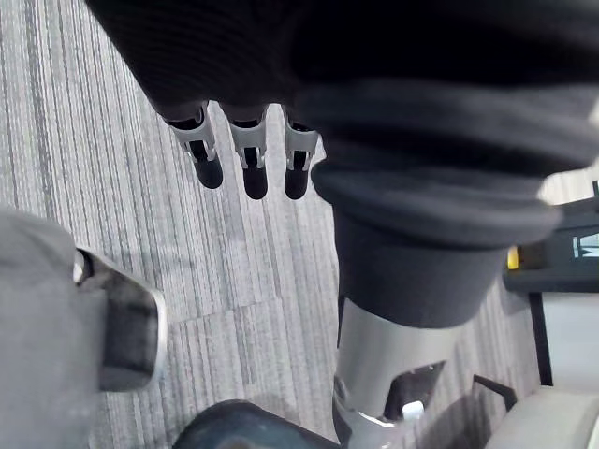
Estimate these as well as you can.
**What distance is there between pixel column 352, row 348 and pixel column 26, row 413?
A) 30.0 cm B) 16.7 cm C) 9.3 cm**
C

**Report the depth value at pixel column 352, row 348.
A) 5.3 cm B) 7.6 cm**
B

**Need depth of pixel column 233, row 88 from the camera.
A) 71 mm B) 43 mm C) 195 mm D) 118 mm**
A

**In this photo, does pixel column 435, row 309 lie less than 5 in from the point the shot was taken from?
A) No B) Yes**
B

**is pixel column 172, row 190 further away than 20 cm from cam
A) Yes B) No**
A

